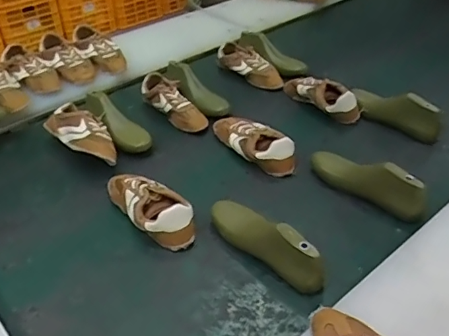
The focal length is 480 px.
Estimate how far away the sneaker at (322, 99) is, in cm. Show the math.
Edge pixels: (286, 81), (359, 117)
Real span parallel to the image plane ≈ 21.1 cm
Span in the image = sqrt((359 - 286)^2 + (117 - 81)^2) = 81 px
Distance from the camera = focal length * real span / span in the image = 480 * 21.1 / 81 = 125.0 cm
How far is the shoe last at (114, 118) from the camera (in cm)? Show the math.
Edge pixels: (86, 95), (147, 150)
Real span parallel to the image plane ≈ 19.2 cm
Span in the image = sqrt((147 - 86)^2 + (150 - 95)^2) = 82 px
Distance from the camera = focal length * real span / span in the image = 480 * 19.2 / 82 = 112.4 cm
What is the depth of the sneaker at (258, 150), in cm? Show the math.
Edge pixels: (216, 121), (293, 172)
Real span parallel to the image plane ≈ 20.7 cm
Span in the image = sqrt((293 - 216)^2 + (172 - 121)^2) = 92 px
Distance from the camera = focal length * real span / span in the image = 480 * 20.7 / 92 = 108.0 cm
